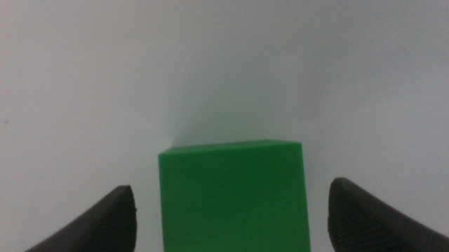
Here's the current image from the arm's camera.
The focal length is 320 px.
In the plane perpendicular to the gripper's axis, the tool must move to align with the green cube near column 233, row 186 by 0.1in to the left and 0.3in up.
